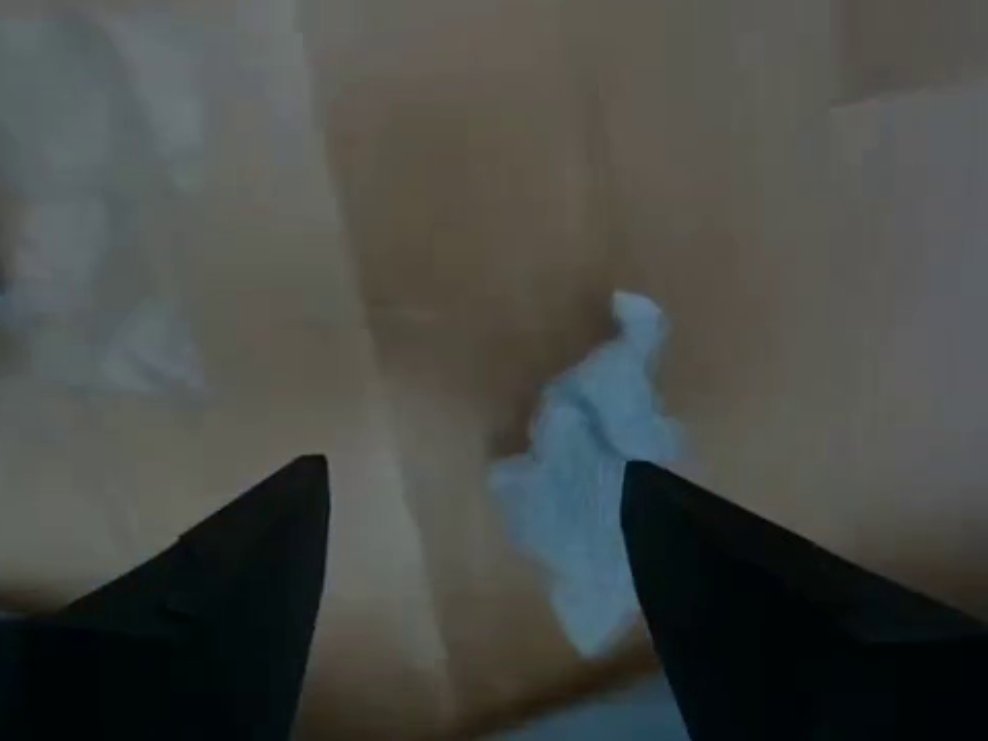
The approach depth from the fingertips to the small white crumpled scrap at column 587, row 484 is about 16 mm.
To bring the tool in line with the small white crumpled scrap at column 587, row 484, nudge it right.
